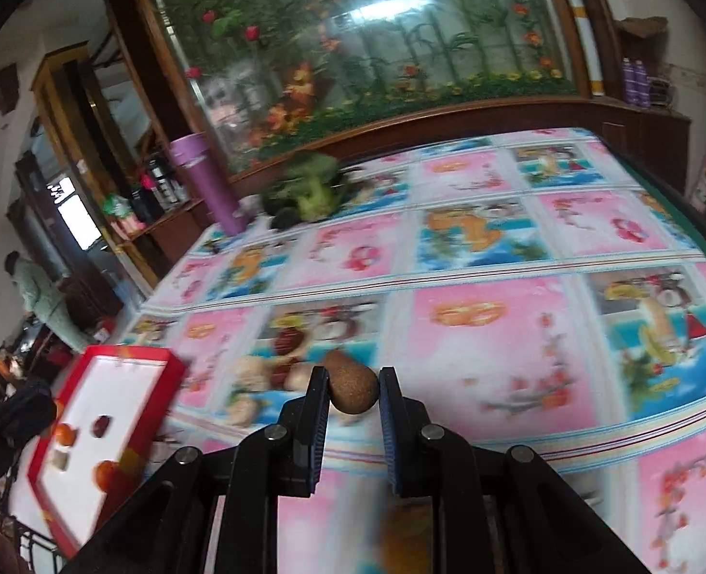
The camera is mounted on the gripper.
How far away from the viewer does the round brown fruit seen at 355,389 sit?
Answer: I'd say 10.9 centimetres.
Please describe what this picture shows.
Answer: The picture shows a two-fingered black gripper holding a round brown object above a surface with a colourful patterned covering, with a red-rimmed white tray, a purple bottle and leafy green vegetables nearby.
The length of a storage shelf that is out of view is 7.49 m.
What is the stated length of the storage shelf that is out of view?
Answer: The stated length of the storage shelf is 7.49 m.
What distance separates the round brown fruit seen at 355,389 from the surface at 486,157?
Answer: 42.8 centimetres
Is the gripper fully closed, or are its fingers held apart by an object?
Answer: Held apart by an object.
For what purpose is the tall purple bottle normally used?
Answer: Holding drinks.
